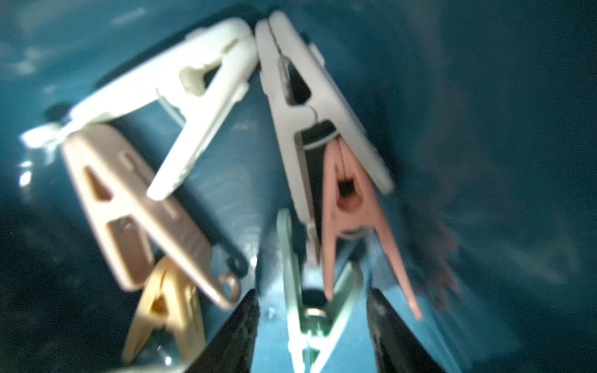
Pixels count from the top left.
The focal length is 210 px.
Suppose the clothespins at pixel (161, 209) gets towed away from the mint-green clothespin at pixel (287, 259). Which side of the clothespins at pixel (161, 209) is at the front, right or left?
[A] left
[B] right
A
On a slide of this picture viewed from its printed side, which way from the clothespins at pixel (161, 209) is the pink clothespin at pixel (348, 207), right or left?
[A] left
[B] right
B
